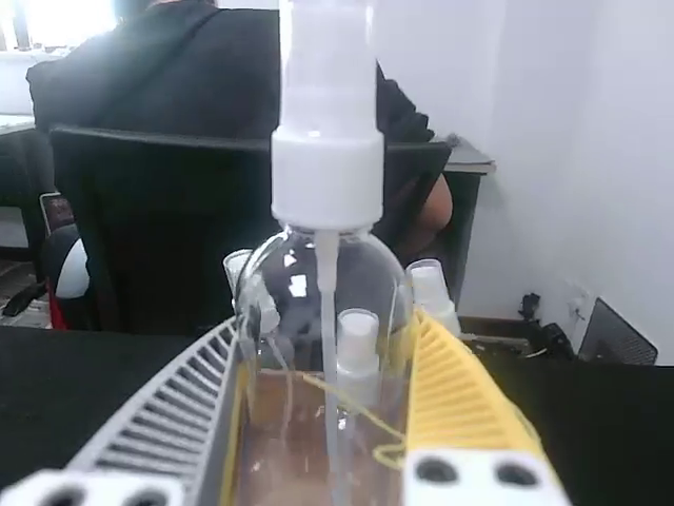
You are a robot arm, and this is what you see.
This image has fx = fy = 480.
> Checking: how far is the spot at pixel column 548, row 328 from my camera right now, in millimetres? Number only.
1507
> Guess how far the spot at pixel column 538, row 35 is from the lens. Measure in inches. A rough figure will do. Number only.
54
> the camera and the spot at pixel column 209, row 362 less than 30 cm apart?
yes
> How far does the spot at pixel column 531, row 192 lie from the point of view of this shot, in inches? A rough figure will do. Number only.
58
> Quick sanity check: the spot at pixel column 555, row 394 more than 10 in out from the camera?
yes
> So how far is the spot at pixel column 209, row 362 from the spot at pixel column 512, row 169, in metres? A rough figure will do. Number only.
1.54
